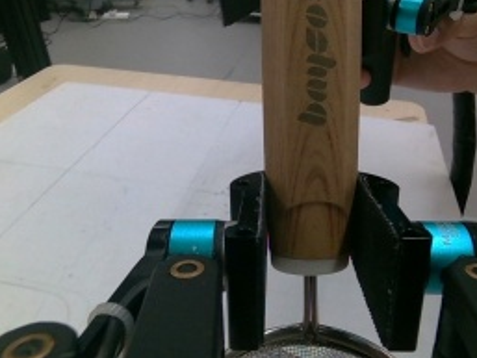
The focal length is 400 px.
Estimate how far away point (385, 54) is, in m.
0.255
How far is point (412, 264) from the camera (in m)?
0.068
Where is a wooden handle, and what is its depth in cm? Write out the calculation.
Position in the image: (310, 6)
Endpoints: (264, 120), (357, 120)
Size in pixels = 357 - 264 = 93 px
Physical size ≈ 1.9 cm
Depth = focal length · physical size / size in pixels = 400 · 1.9 / 93 = 8.2 cm
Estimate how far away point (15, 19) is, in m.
1.129
